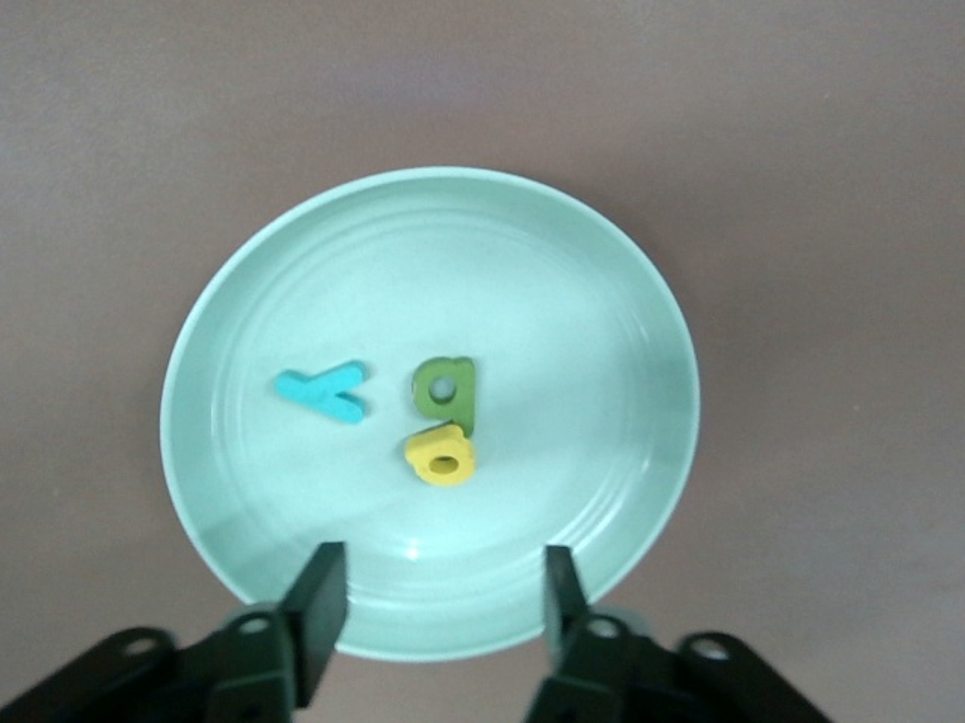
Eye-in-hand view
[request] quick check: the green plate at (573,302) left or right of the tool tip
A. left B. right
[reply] B.
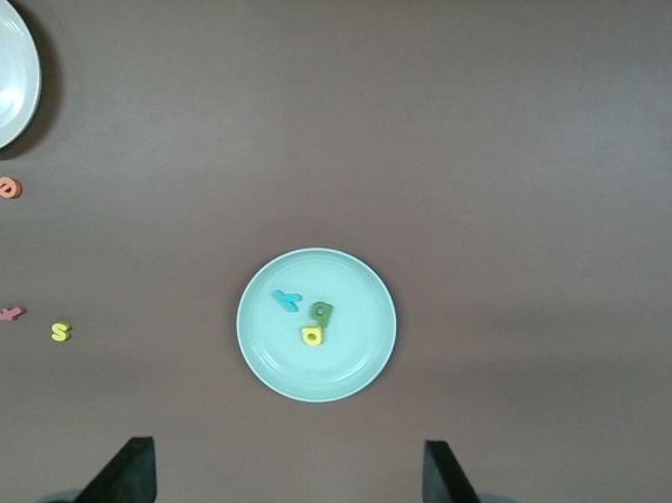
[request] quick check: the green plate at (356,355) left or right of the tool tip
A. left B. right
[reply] B.
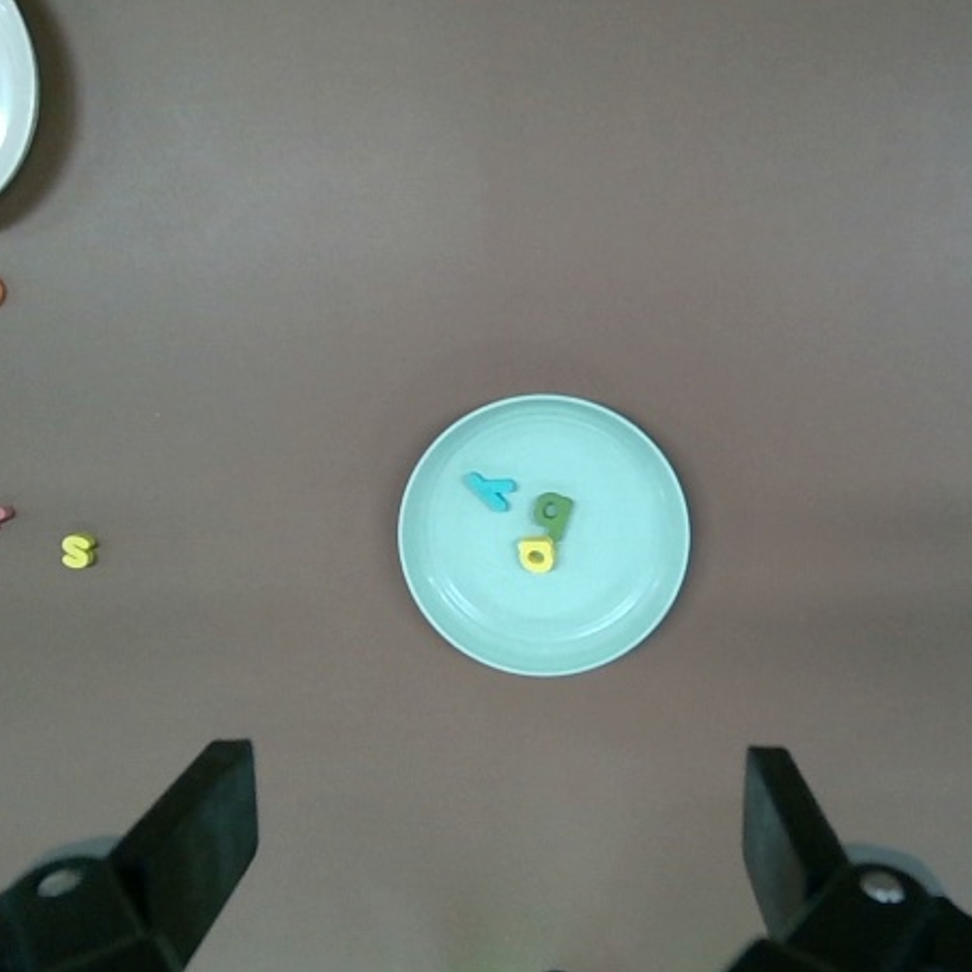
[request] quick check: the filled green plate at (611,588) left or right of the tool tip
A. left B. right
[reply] B.
